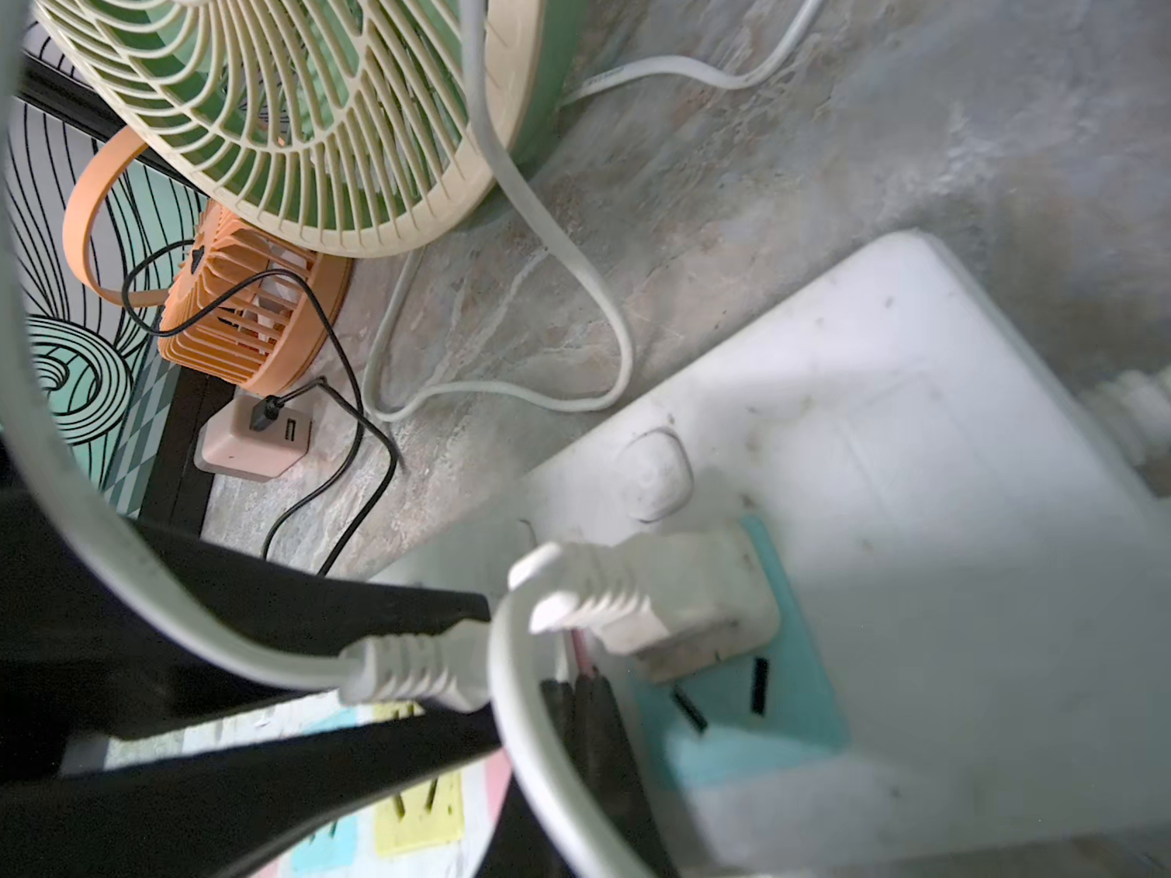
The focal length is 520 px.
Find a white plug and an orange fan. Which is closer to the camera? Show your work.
White plug: pixel (672, 598), depth ≈ 8.6 cm
Orange fan: pixel (258, 340), depth ≈ 31.6 cm
Depths: 8.6 < 31.6
Answer: white plug
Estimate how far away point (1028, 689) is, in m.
0.069
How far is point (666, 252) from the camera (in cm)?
16.9
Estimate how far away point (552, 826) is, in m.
0.061
